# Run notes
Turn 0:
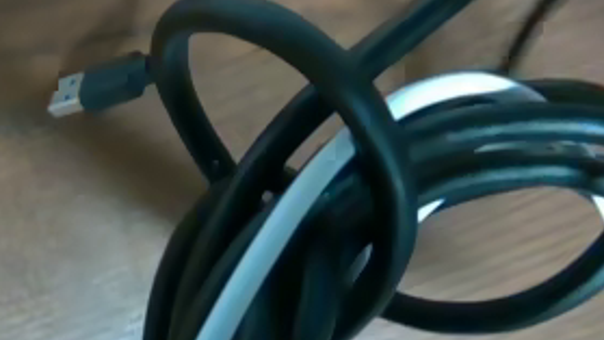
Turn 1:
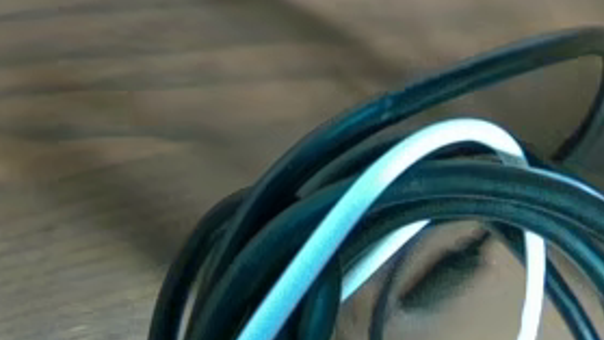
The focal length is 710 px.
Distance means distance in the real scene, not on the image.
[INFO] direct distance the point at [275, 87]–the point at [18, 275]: 0.115 meters
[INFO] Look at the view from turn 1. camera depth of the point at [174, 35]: 0.260 meters
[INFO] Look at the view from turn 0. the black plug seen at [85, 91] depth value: 0.206 meters
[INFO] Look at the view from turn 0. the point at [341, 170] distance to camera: 0.084 meters
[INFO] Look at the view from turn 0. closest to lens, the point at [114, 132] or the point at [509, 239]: the point at [114, 132]
